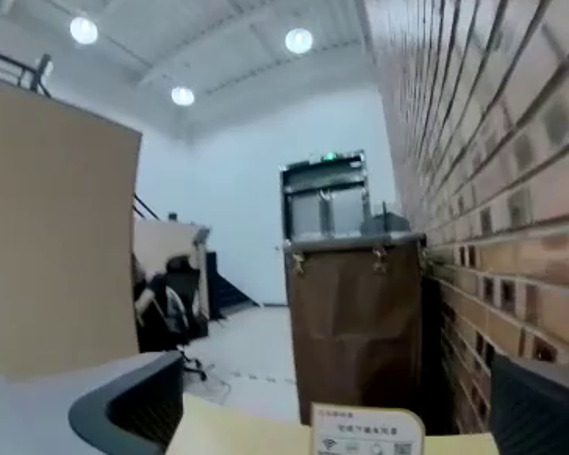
Input: Work out how far the spot at column 388, row 146 is from the camera's viewpoint.
A. 2.28 m
B. 8.50 m
C. 4.40 m
Output: C
Input: Of the two, the spot at column 302, row 397 and the spot at column 238, row 290, which is closest to the camera?
A. the spot at column 238, row 290
B. the spot at column 302, row 397
Output: B
Input: For this image, determine the depth of the spot at column 225, row 269.
A. 16.79 m
B. 5.80 m
C. 9.87 m
Output: B
Input: What's the distance to the spot at column 199, row 351 from the camera position?
A. 10.32 m
B. 5.16 m
C. 20.62 m
D. 2.58 m
Output: D
